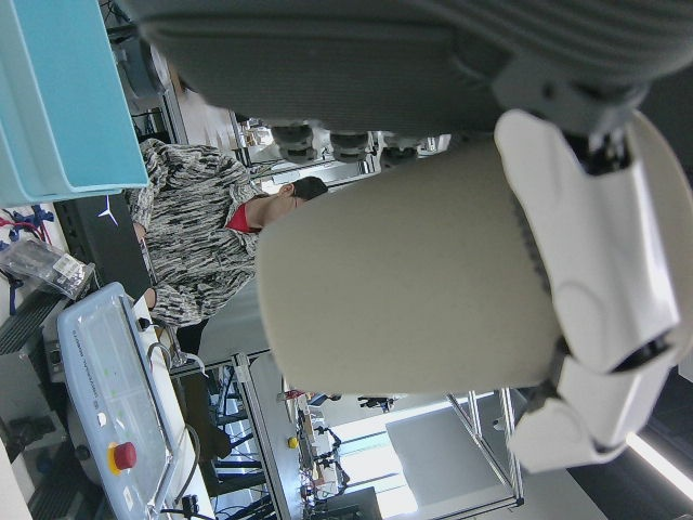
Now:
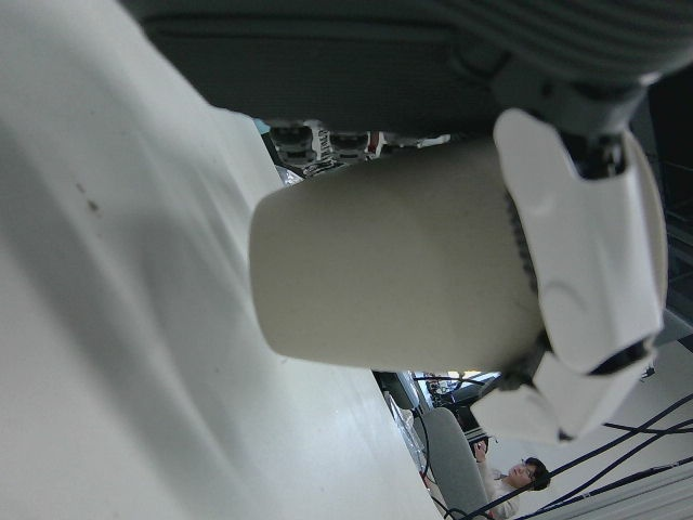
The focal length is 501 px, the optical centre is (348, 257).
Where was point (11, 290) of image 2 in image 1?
out of view
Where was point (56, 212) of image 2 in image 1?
out of view
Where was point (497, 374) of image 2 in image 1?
on the gripper
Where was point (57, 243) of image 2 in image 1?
out of view
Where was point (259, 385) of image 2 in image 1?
out of view
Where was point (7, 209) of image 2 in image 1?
out of view
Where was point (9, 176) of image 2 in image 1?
out of view
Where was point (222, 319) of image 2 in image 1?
out of view
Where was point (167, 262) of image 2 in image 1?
out of view
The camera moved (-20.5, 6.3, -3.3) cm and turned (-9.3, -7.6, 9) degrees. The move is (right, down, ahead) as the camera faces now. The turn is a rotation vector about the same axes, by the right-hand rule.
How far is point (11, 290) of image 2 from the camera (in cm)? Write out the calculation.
In image 1: out of view, so can't triangulate
Depth ≈ 10.0 cm
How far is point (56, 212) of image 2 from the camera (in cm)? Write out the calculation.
In image 1: out of view, so can't triangulate
Depth ≈ 12.4 cm
